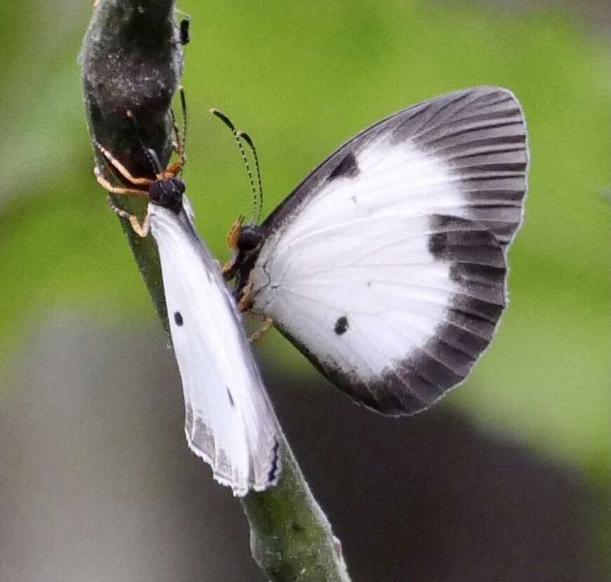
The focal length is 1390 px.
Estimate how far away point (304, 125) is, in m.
0.12
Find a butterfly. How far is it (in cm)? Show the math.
Position in the image: (203, 335)
Edges: (147, 150), (257, 490)
Size in the image = √((257 - 147)² + (490 - 150)²) = 357 px
Physical size ≈ 2.4 cm
Distance = focal length × physical size / size in the image = 1390 × 2.4 / 357 = 9.3 cm
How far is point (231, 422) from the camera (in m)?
0.10
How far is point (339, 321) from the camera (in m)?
0.11
